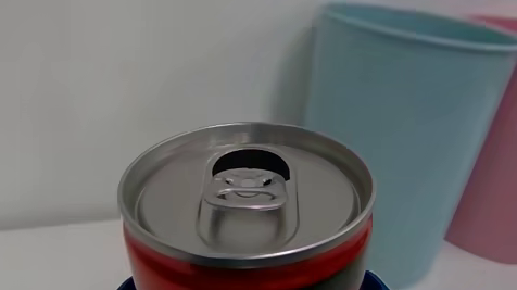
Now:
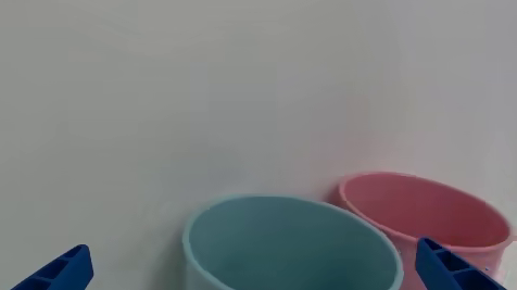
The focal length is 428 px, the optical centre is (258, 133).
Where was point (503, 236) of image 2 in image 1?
out of view
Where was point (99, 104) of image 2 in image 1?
out of view
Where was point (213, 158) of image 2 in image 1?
out of view
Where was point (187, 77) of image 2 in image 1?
out of view
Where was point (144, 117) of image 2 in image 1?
out of view
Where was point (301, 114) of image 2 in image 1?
out of view
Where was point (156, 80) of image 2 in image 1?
out of view
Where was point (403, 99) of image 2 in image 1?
out of view
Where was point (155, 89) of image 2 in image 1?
out of view
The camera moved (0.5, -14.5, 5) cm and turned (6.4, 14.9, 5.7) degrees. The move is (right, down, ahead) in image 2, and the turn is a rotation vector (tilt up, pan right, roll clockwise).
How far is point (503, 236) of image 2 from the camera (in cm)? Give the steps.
Same point in image 1: out of view, so can't triangulate
Estimated depth ≈ 39.7 cm
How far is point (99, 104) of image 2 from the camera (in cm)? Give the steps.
Same point in image 1: out of view, so can't triangulate
Estimated depth ≈ 29.5 cm
